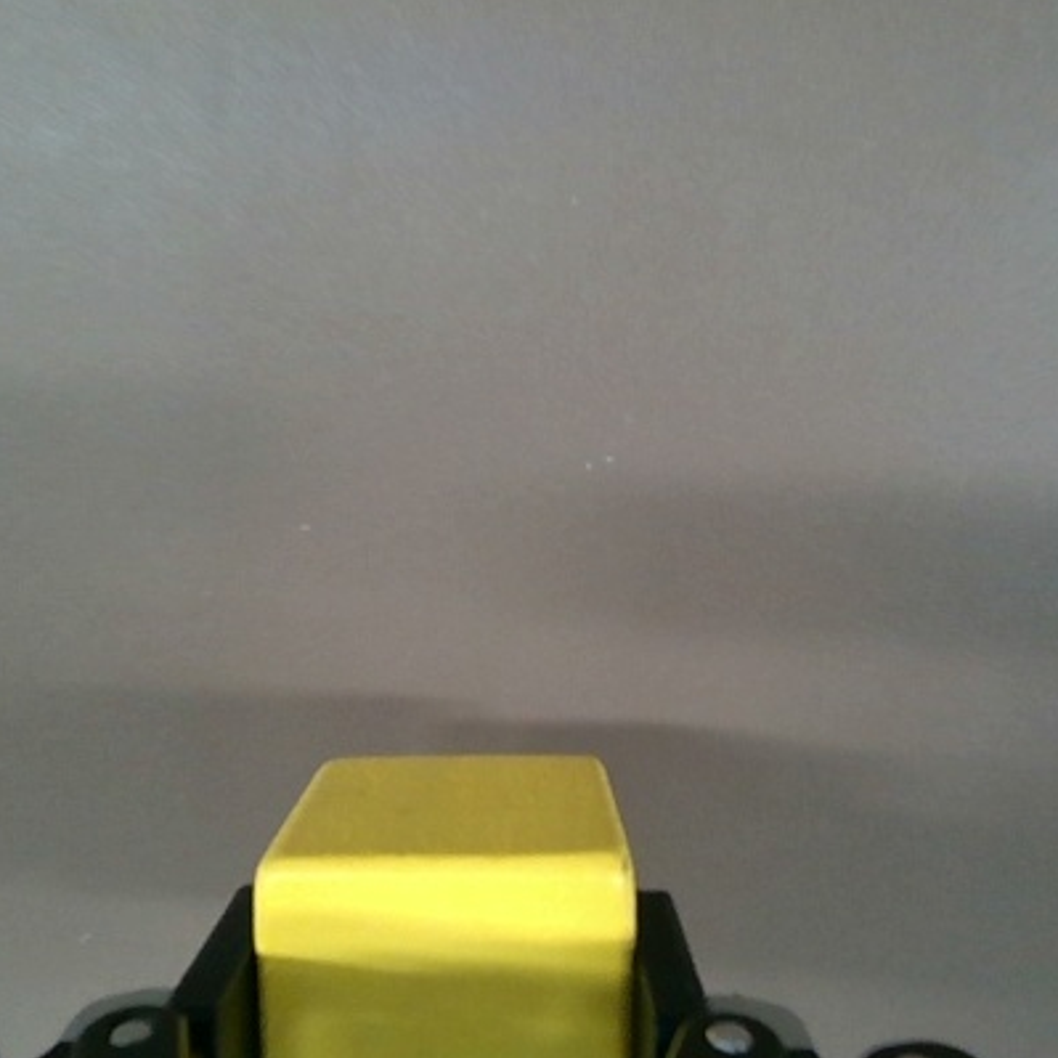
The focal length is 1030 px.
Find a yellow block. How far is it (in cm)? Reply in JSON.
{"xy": [444, 894], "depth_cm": 13.2}
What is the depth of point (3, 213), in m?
0.207
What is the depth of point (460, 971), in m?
0.132
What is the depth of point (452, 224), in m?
0.205
